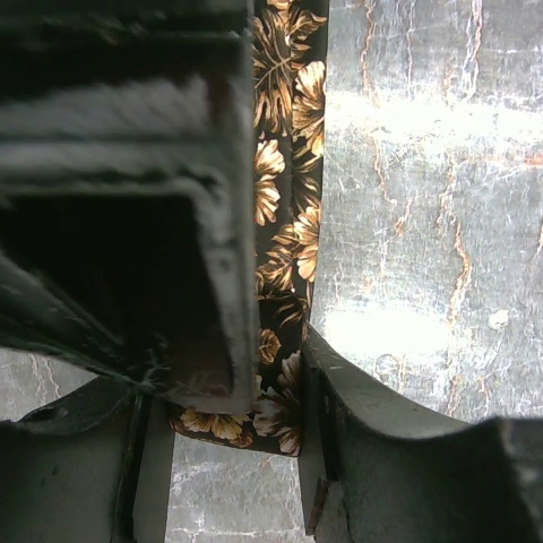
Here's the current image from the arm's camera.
[request] Distance, please: fingertips to the fabric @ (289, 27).
[reply] The distance separating the fabric from the fingertips is 9.2 cm.
